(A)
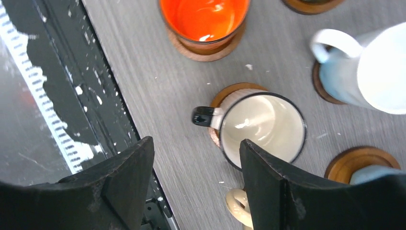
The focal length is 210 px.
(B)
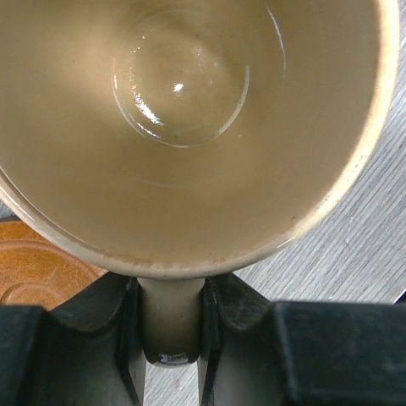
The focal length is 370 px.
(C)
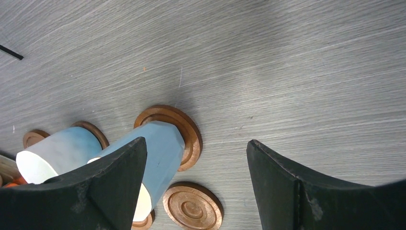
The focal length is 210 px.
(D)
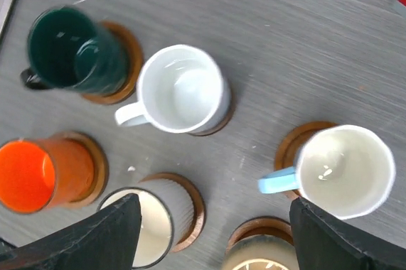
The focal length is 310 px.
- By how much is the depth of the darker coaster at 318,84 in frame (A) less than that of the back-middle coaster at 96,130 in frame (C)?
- 6.7 centimetres
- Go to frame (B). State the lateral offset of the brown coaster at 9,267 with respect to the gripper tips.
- Left 8.4 centimetres
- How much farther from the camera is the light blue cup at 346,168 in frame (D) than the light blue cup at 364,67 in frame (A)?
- 7.6 centimetres
